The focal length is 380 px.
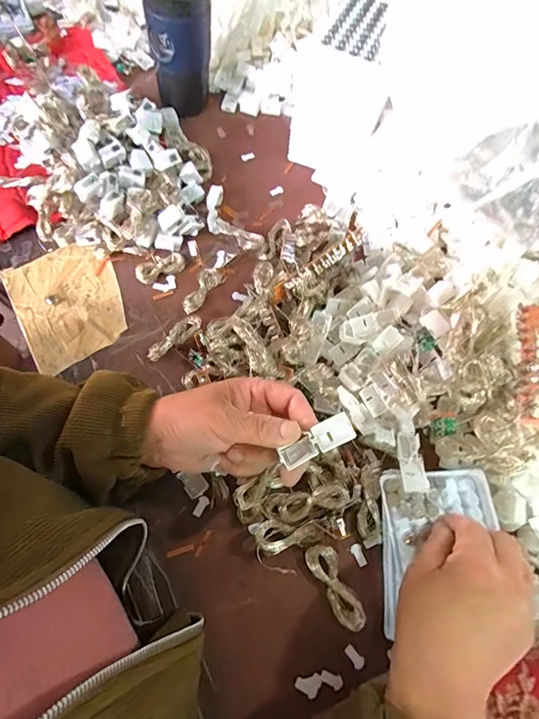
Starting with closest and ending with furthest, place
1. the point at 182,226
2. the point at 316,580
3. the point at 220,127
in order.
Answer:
the point at 316,580 < the point at 182,226 < the point at 220,127

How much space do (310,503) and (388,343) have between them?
169mm

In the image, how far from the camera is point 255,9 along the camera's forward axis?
0.488 meters

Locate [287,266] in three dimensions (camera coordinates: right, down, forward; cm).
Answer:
(1.7, -9.5, 39.0)

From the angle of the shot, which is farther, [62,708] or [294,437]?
[294,437]

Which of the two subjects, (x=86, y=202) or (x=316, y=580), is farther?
(x=86, y=202)

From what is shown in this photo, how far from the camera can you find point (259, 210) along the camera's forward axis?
1.519ft

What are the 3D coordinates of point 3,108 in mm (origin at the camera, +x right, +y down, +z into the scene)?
(-318, -299, 441)

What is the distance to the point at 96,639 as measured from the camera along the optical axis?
8.93 inches

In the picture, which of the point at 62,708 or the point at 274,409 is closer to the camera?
the point at 62,708

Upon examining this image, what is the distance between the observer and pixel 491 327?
373mm

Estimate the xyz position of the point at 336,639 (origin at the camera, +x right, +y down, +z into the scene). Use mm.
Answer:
(52, 224, 311)

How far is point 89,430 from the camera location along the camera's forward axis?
0.266m

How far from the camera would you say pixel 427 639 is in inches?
9.46

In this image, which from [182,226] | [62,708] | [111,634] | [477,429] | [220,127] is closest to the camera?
[62,708]

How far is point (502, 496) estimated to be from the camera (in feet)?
1.156

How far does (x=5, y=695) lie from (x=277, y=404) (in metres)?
0.218

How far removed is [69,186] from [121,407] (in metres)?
0.256

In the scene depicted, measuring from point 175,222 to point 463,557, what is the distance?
375mm

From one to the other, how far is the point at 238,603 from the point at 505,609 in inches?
7.44

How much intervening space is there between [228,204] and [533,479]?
423 mm

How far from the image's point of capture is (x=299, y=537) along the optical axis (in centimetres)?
32.2

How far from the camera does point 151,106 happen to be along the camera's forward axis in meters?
0.425
